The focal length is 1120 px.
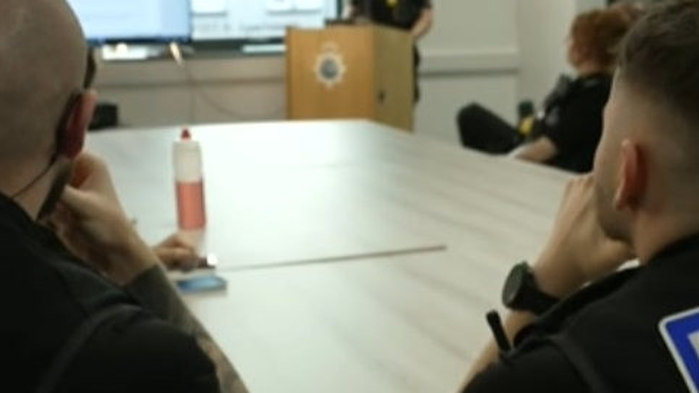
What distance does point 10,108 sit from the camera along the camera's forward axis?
3.14ft

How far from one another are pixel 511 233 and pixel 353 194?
2.06ft

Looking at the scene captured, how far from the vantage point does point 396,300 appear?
186 centimetres

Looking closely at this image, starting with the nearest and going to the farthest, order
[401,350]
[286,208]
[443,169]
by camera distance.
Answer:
[401,350] → [286,208] → [443,169]

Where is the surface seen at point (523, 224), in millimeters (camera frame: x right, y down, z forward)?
(382, 62, 2466)

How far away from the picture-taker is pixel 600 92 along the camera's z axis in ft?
12.2

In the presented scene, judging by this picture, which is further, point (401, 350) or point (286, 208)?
point (286, 208)

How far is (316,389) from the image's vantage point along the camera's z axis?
4.80 ft

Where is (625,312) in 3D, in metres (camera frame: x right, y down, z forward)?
(0.20, 0.09, 0.83)

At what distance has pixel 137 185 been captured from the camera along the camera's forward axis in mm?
3065

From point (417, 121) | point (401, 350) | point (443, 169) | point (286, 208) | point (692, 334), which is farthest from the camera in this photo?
point (417, 121)

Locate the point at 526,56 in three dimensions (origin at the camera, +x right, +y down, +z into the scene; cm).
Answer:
(123, -98, 783)

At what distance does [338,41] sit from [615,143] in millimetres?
5778

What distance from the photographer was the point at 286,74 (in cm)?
694

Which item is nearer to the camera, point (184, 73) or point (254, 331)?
point (254, 331)

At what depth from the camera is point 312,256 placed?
7.25 feet

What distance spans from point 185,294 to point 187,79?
5.26m

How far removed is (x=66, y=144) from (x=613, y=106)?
480 millimetres

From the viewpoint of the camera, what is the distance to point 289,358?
1589 millimetres

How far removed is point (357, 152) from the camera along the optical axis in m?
3.68

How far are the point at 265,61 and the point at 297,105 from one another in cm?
61

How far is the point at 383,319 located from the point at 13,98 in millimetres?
914

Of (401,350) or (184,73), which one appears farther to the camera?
(184,73)
